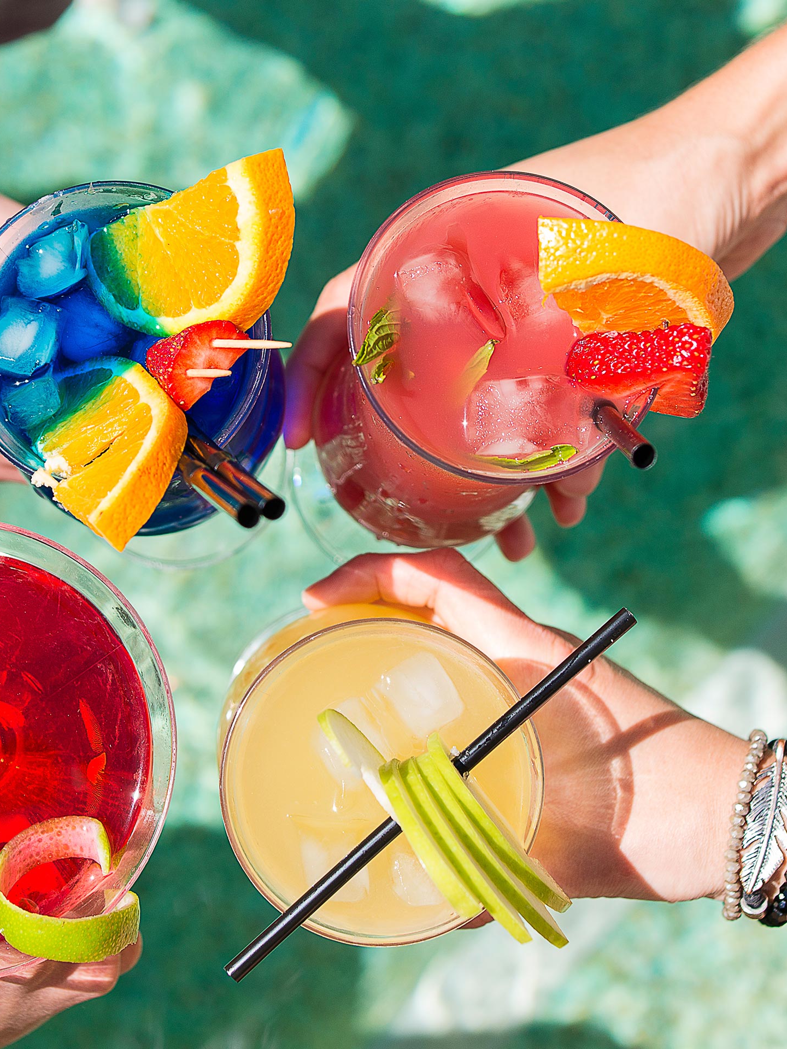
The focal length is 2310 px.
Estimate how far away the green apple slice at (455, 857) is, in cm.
55.0
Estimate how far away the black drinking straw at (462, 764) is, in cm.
57.2
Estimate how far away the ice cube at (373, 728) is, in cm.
60.1
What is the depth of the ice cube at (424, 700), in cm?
59.8
